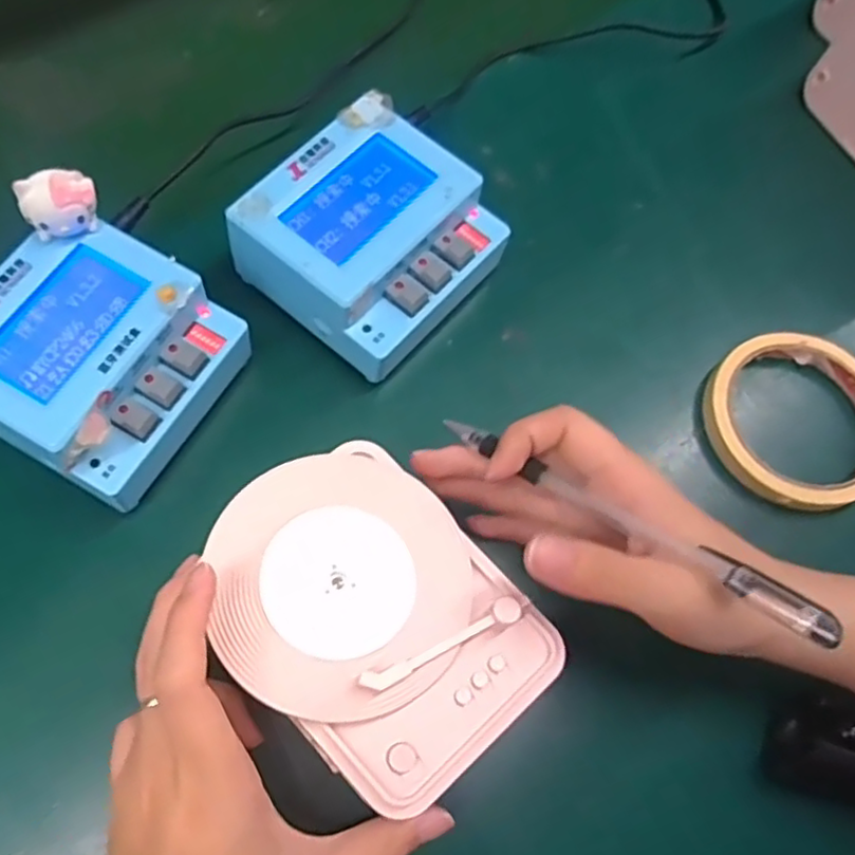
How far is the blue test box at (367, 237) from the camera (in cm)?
33.7
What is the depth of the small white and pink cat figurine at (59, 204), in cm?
29.1
